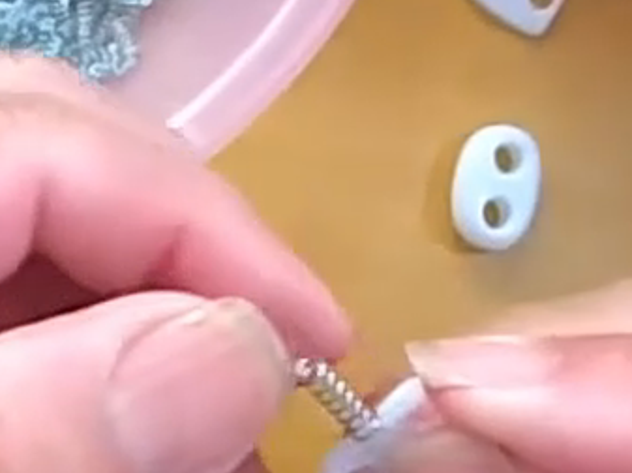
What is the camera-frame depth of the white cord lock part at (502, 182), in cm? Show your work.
Edge pixels: (495, 124), (495, 253)
Real size parallel to the image plane ≈ 2.3 cm
Size in pixels = 253 − 124 = 129 px
Focal length ≈ 1320 px
Distance from the camera = focal length × real size ÷ size in pixels = 1320 × 2.3 ÷ 129 = 23.5 cm
